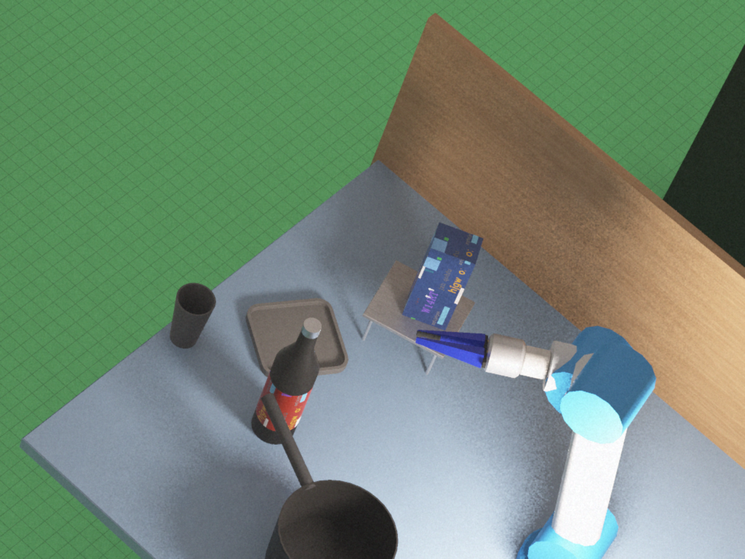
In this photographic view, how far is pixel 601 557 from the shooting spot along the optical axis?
16.083 feet

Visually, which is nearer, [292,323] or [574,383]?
[574,383]

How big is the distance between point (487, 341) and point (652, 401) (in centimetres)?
56.7

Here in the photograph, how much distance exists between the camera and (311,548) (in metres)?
4.899

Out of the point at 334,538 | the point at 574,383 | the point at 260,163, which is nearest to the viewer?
the point at 574,383

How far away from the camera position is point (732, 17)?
6.957 meters

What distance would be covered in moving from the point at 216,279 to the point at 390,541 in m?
1.410

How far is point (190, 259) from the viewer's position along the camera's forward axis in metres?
6.161

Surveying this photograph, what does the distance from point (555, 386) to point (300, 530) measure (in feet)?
1.647

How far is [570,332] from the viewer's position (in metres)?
5.300

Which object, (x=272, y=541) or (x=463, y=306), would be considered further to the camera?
(x=463, y=306)

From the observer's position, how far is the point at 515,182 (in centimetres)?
520.7

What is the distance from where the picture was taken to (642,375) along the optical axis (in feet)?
15.114

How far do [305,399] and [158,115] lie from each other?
62.54 inches

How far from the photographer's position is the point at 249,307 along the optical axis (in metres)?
5.143

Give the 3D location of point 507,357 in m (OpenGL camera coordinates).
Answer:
(0.216, -0.125, -4.756)

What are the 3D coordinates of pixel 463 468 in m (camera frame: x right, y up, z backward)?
(0.155, -0.323, -5.072)
